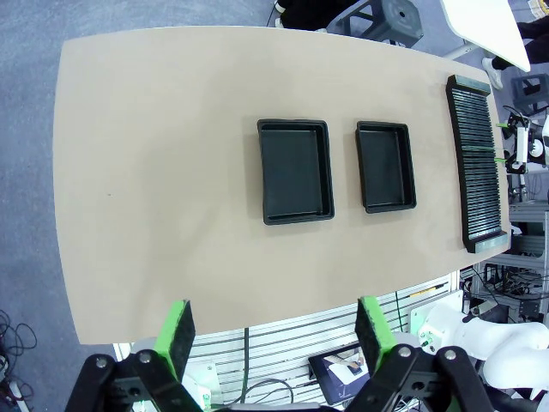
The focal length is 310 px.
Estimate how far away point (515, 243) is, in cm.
179.6
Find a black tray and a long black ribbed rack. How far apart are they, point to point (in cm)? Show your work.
Black tray: pixel (298, 195), depth ≈ 59.1 cm
Long black ribbed rack: pixel (472, 124), depth ≈ 72.1 cm
Difference in the image plane ≈ 54.9 cm
Depth difference = 72.1 - 59.1 = 13.0 cm
Distance = √(difference in the image plane² + depth difference²) = √(54.9² + 13.0²) = 56.4 cm
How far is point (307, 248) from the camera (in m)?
0.60
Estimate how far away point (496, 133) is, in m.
0.78
